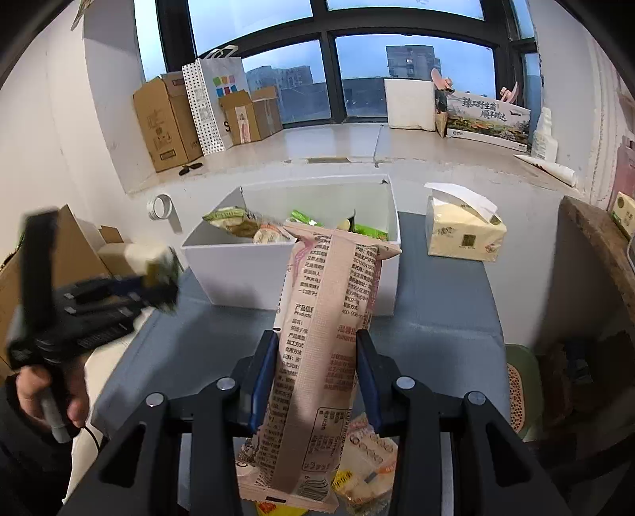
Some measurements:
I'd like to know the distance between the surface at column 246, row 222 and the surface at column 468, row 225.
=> Around 33.5 centimetres
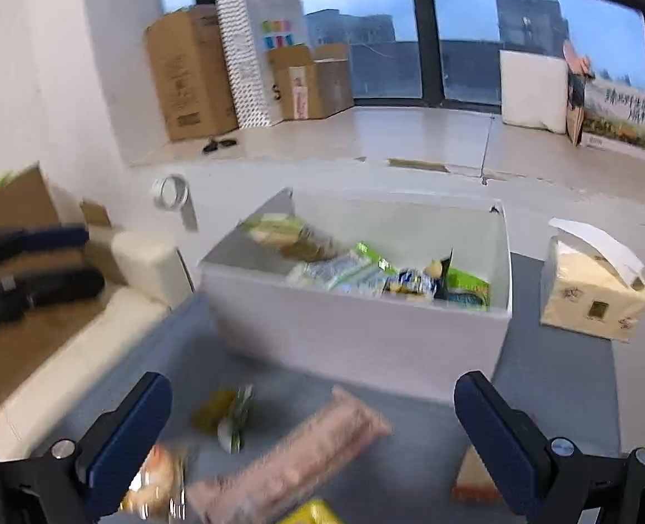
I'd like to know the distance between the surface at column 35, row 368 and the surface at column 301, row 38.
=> Around 123.8 centimetres
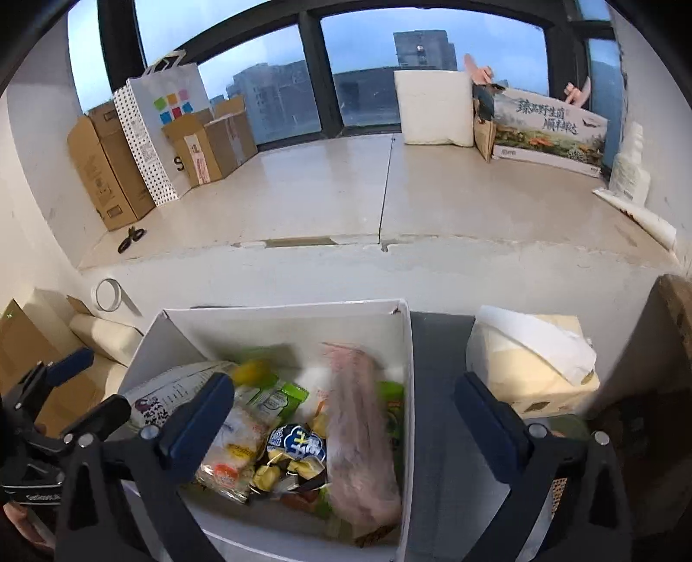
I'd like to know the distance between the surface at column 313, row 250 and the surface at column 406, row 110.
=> Around 40.5 centimetres
